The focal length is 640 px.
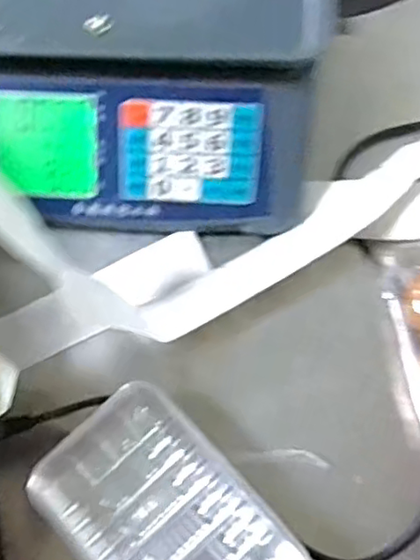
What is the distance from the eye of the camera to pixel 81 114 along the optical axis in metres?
0.527

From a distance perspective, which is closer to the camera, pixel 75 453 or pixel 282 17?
pixel 75 453

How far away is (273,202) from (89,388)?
9.01 inches

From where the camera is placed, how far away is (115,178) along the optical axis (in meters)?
0.545

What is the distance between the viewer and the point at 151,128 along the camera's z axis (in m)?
0.528

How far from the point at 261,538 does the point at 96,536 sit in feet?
0.379

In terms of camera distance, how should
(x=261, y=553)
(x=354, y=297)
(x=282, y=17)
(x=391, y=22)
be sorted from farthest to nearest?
1. (x=391, y=22)
2. (x=354, y=297)
3. (x=282, y=17)
4. (x=261, y=553)

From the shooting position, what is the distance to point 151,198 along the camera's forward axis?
21.55 inches

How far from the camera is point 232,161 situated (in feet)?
1.751

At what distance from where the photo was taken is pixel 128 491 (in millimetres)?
454

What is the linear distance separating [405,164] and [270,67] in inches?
5.70

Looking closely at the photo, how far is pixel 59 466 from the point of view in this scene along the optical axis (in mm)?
451

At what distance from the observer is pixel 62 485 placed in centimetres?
44.8

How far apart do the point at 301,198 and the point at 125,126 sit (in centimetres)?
16.5

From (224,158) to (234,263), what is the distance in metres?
0.091

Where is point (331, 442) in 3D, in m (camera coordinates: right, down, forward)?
(0.099, 0.134, 0.529)

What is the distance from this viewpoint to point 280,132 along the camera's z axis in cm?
53.7

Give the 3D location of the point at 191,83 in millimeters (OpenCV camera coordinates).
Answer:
(-16, -159, 520)

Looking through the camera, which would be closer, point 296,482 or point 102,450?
point 102,450

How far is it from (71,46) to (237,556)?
409 mm

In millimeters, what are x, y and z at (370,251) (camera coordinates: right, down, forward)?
(136, -24, 561)

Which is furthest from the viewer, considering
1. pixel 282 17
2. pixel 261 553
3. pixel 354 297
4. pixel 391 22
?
pixel 391 22
